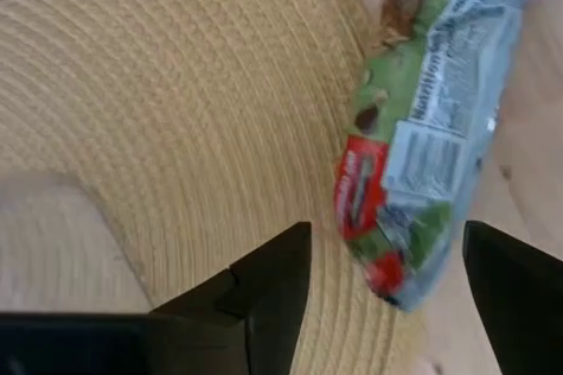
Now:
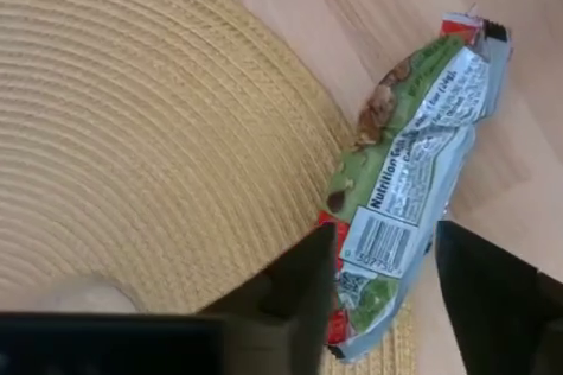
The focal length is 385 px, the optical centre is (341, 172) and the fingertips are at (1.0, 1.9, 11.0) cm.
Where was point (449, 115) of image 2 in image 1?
out of view
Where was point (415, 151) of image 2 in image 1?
[457, 44]
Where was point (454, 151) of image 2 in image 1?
[498, 43]
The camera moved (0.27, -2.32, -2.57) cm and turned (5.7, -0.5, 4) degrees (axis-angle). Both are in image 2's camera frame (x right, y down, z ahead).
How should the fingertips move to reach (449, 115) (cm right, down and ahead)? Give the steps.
Match in image 1: out of view, so can't triangulate
Depth: about 12.7 cm
Right of the camera = (x - centre x) * depth / focal length = (449 - 341) * 12.7 / 385 = 3.6 cm
Down from the camera = (y - centre y) * depth / focal length = (115 - 172) * 12.7 / 385 = -1.9 cm
Offset = (right, down, depth) - fingertips = (3.6, -1.9, 12.7) - (1.0, 1.9, 11.0) = (2.6, -3.8, 1.7) cm
Between the fingers? no
